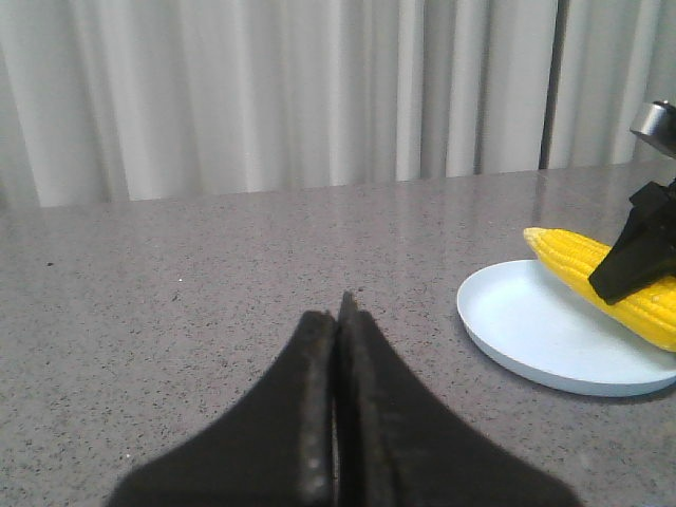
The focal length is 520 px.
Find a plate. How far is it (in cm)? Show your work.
Position in the image: (531, 324)
Endpoints: (468, 278), (639, 394)
Size in pixels = sqrt((639 - 468)^2 + (394 - 278)^2) = 207 px
Actual size ≈ 16.5 cm
Depth = focal length * actual size / size in pixels = 520 * 16.5 / 207 = 41.4 cm
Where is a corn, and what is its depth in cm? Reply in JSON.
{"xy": [571, 254], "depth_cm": 44.5}
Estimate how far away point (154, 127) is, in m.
0.749
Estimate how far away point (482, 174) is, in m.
0.887
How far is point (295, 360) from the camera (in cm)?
9.4
